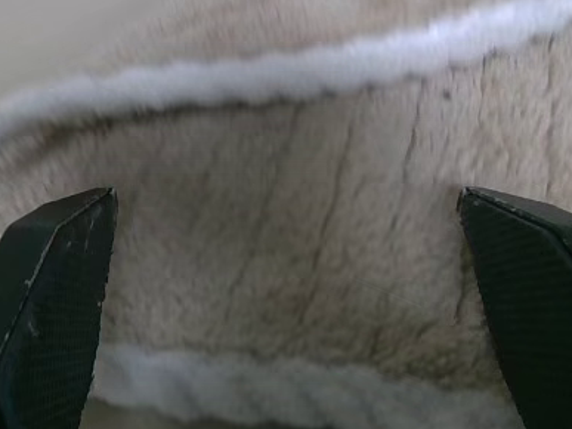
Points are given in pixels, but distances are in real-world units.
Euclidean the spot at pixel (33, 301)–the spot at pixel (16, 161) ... 2 inches
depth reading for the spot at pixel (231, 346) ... 4 inches
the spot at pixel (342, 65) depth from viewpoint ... 4 inches
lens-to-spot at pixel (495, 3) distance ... 4 inches
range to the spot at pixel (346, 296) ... 4 inches
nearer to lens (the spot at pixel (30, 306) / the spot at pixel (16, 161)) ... the spot at pixel (30, 306)
